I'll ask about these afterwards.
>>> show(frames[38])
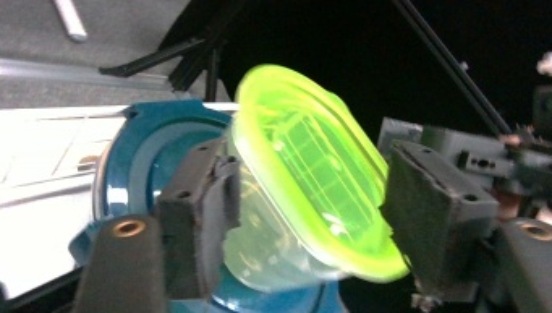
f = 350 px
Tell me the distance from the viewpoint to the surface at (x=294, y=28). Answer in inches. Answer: 51.1 in
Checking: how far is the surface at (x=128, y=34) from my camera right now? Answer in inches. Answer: 68.0 in
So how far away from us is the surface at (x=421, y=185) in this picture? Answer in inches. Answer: 3.3 in
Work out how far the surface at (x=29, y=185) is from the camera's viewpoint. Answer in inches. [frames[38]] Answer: 7.4 in
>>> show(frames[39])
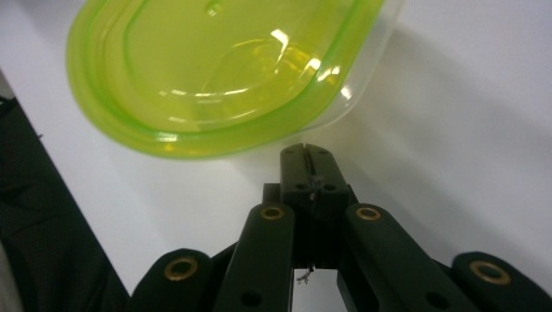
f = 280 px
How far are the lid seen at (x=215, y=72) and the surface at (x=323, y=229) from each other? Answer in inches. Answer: 4.4 in
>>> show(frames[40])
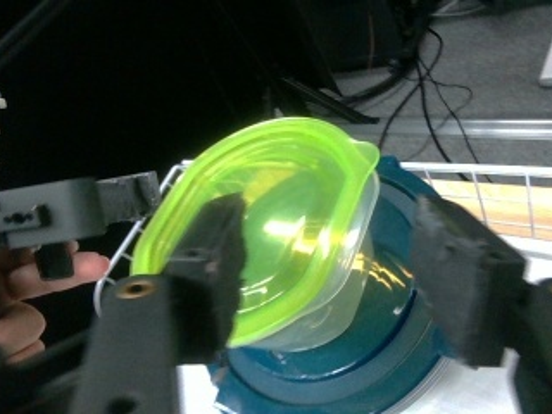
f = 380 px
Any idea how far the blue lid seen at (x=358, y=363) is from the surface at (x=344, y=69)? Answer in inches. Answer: 71.6 in
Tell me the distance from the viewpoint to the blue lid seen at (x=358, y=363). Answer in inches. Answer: 6.5 in
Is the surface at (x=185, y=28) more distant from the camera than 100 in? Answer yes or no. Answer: No
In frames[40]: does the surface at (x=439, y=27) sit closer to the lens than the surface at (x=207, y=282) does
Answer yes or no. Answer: No
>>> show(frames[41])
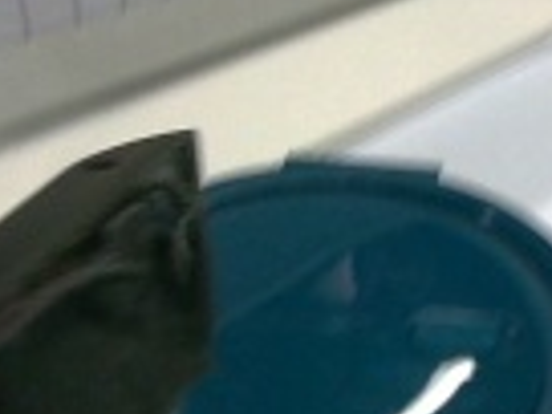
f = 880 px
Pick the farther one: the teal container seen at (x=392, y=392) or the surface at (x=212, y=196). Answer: The surface at (x=212, y=196)
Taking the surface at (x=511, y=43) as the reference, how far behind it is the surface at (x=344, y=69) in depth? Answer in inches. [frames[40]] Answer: 15.3 in
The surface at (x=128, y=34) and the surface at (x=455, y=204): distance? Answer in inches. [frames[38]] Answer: 75.7 in
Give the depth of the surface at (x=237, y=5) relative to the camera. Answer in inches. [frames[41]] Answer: 19.5 in
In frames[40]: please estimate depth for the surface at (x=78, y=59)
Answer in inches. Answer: 40.9 in
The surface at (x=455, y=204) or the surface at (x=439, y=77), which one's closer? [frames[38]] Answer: The surface at (x=455, y=204)
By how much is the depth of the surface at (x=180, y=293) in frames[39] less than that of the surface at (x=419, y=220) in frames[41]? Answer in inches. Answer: 8.3 in
